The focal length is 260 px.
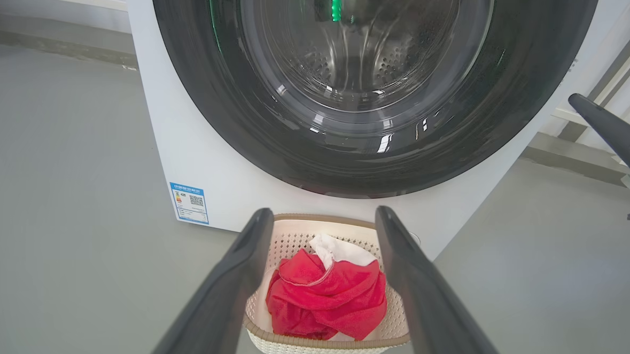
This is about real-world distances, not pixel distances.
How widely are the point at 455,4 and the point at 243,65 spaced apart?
11.26 inches

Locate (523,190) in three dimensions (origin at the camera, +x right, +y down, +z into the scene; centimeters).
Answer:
(90.2, 5.7, 105.8)

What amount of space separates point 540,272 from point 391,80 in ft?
2.523

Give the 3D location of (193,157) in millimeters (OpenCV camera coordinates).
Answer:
(-229, -36, 503)

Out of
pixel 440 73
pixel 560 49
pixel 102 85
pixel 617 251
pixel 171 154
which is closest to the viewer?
pixel 560 49

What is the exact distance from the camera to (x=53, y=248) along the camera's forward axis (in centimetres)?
54.5

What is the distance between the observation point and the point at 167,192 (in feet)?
2.362

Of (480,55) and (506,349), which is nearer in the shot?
(480,55)

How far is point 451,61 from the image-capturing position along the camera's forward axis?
348 millimetres

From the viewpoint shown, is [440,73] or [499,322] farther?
[499,322]

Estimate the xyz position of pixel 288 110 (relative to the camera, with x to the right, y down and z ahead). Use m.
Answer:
(-0.040, -0.105, 0.423)

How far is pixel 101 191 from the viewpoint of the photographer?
0.689 metres

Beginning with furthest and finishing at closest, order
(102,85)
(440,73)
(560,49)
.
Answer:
(102,85), (440,73), (560,49)

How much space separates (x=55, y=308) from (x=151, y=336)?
19.1cm

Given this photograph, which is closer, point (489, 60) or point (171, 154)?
point (489, 60)

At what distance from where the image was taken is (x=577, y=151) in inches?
51.88

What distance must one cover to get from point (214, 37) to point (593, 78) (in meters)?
1.764

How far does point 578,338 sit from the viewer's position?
1.835 feet

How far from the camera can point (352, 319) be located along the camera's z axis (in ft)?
1.360

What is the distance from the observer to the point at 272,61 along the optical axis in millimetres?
407

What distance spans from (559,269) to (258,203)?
3.037 feet

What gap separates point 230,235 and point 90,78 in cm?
112.9

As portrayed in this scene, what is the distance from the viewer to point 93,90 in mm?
1098
